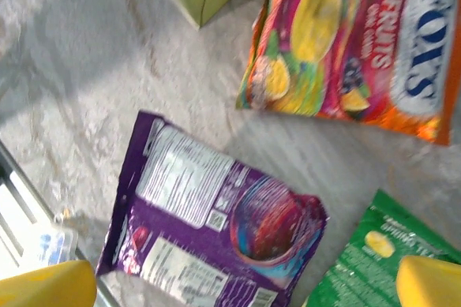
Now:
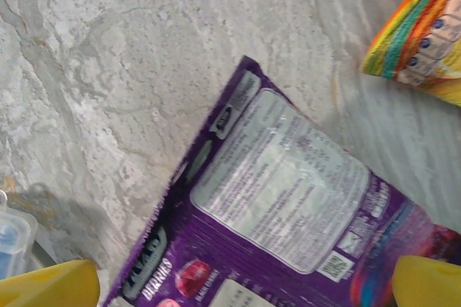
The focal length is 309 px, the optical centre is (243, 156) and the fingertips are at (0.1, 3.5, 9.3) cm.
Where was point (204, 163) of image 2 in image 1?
[141, 171]
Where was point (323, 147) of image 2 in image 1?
[200, 150]
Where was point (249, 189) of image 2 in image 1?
[160, 179]
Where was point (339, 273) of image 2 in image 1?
[219, 224]
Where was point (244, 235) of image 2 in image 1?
[162, 207]
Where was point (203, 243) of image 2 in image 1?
[143, 216]
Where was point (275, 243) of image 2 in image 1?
[179, 209]
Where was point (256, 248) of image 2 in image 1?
[170, 214]
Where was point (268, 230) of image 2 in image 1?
[174, 201]
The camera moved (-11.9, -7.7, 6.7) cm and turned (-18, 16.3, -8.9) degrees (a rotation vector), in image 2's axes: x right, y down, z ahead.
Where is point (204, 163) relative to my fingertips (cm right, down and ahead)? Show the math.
In image 1: (141, 171)
Lens distortion: small
With the camera's turn undone = (141, 171) rotated by (18, -16.3, 8.9) degrees = (29, 38)
Parallax in x = 29 - 204 = -175 px
Pixels from centre = 29 - 243 = -214 px
Depth = (focal length * move right - pixels from centre * move ahead) / parallax = (309 * (-11.9) - (-214) * 6.7) / (-175) = (-3677.1 - (-1433.8)) / (-175) = -2243.3 / (-175) = 12.8 cm
Right of the camera = (x - centre x) * depth / focal length = (204 - 243) * 12.8 / 309 = -1.6 cm
Down from the camera = (y - centre y) * depth / focal length = (163 - 156) * 12.8 / 309 = 0.3 cm
From the fingertips = (right, down, depth) - fingertips = (-1.6, 0.3, 12.8) - (0.1, 3.5, 9.3) = (-1.7, -3.2, 3.5) cm
If I closed now, would that point be between the fingertips? no
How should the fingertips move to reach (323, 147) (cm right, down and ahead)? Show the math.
In image 1: (200, 150)
Lens distortion: small
With the camera's turn undone = (200, 150) rotated by (18, -16.3, 8.9) degrees = (108, 28)
Parallax in x = 108 - 323 = -215 px
Pixels from centre = 108 - 243 = -135 px
Depth = (focal length * move right - pixels from centre * move ahead) / parallax = (309 * (-11.9) - (-135) * 6.7) / (-215) = (-3677.1 - (-904.5)) / (-215) = -2772.6 / (-215) = 12.9 cm
Right of the camera = (x - centre x) * depth / focal length = (323 - 243) * 12.9 / 309 = 3.3 cm
Down from the camera = (y - centre y) * depth / focal length = (147 - 156) * 12.9 / 309 = -0.4 cm
From the fingertips = (right, down, depth) - fingertips = (3.3, -0.4, 12.9) - (0.1, 3.5, 9.3) = (3.2, -3.9, 3.6) cm
If I closed now, would that point be between the fingertips? no
